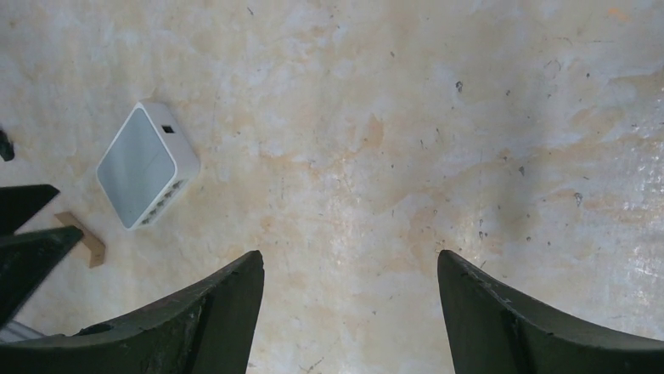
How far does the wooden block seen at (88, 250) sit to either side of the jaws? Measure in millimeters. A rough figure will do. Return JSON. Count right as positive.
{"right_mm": -281}

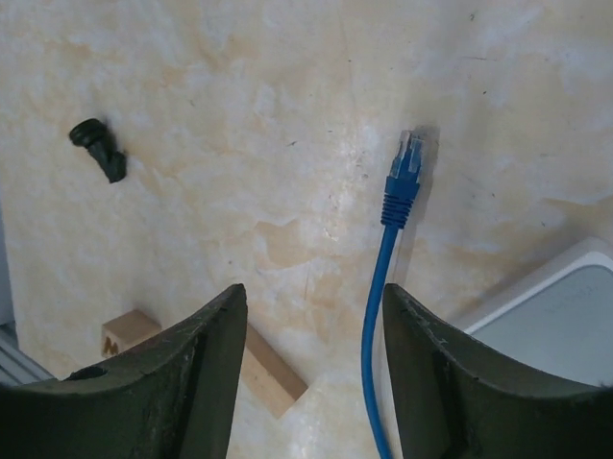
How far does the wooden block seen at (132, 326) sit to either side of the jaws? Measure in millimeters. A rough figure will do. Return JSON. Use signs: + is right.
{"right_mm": -141}

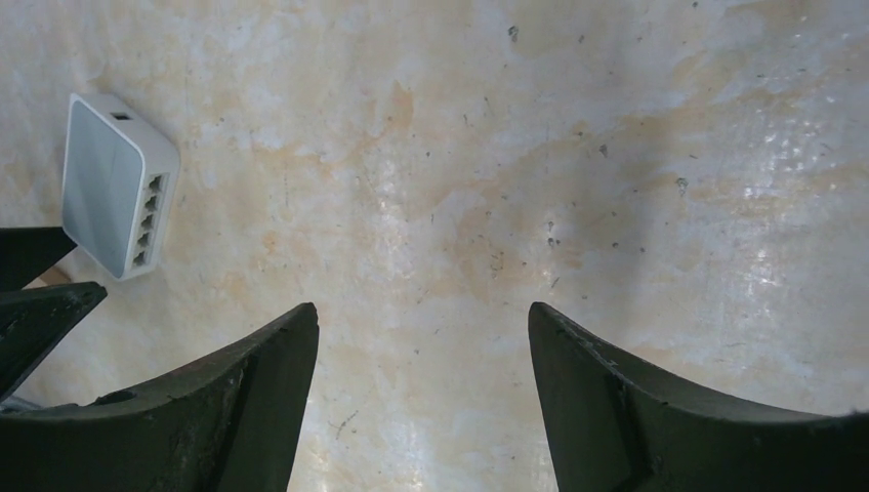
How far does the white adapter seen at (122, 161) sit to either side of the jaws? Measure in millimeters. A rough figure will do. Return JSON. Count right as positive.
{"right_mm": -177}

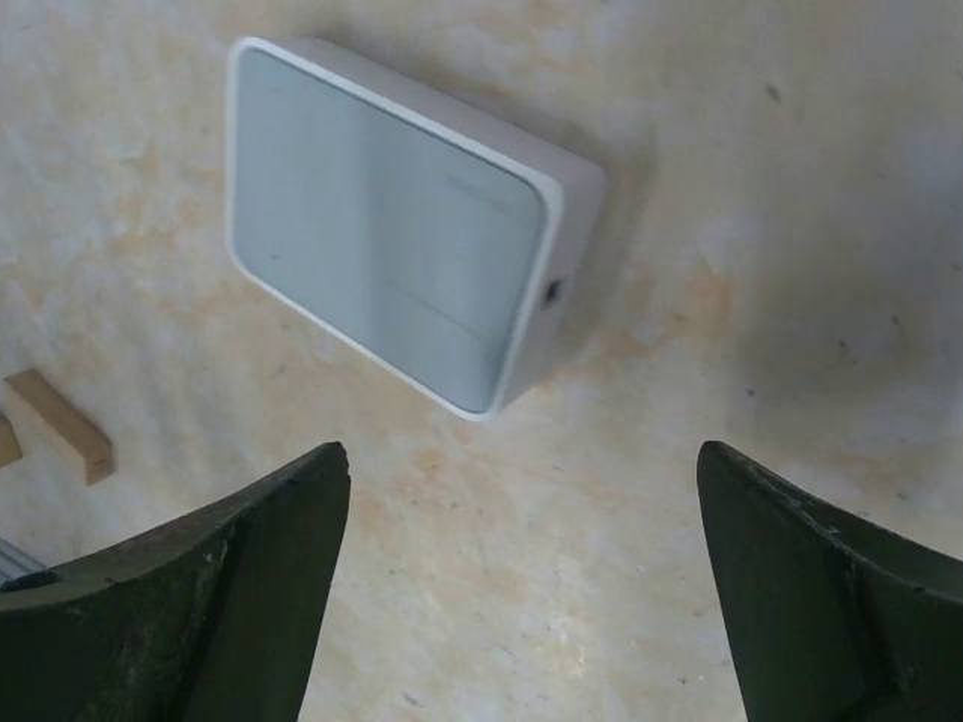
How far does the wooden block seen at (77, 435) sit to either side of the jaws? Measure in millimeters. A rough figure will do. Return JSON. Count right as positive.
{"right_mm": -244}

